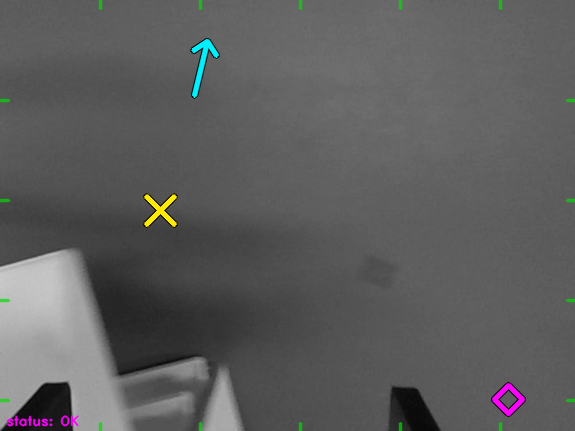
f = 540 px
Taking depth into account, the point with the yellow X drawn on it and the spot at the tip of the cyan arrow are 16 centimetres apart.
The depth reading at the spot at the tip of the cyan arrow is 47 centimetres.
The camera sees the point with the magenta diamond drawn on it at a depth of 51 centimetres.
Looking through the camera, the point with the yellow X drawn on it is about 48 centimetres away.
